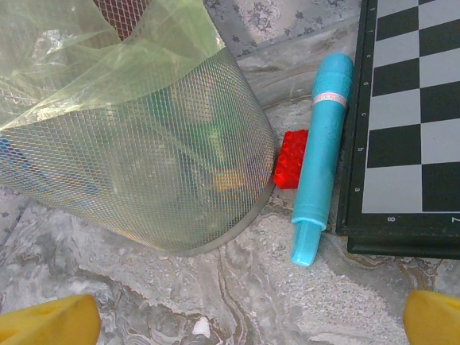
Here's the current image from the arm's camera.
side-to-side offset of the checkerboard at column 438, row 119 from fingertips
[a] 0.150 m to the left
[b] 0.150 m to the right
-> [b]
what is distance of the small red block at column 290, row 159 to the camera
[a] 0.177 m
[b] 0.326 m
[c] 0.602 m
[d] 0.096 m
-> [b]
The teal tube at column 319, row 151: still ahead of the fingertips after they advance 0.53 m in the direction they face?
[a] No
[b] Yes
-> [a]
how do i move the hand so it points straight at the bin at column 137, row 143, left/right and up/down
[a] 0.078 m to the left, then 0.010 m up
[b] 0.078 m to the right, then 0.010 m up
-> [a]
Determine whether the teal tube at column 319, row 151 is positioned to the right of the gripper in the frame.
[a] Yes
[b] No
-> [a]
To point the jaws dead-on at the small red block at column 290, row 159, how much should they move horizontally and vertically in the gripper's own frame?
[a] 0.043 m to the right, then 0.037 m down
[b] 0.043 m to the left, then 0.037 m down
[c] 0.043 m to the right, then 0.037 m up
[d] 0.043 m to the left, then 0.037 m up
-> [a]
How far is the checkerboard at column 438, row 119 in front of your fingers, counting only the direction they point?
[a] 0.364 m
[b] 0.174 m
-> [b]
